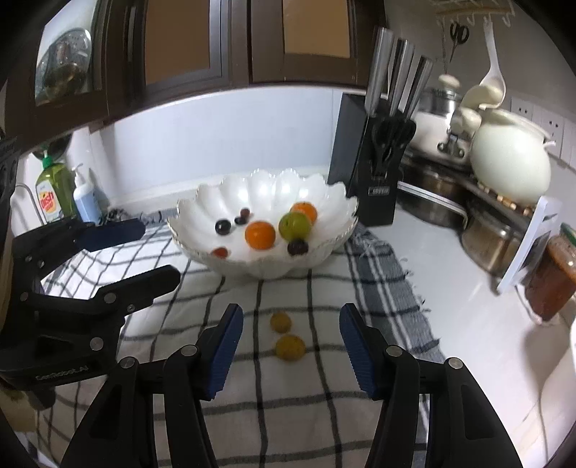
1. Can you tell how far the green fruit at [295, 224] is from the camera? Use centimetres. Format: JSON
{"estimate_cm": 31.1}
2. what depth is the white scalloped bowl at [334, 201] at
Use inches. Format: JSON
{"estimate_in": 14.4}
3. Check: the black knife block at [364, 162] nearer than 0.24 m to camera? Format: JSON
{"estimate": false}
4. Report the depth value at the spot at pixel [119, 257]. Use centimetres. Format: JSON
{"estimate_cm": 33.1}
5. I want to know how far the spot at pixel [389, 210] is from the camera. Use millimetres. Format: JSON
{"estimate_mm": 373}
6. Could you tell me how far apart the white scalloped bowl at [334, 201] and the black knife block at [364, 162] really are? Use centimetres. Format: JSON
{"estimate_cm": 8.4}
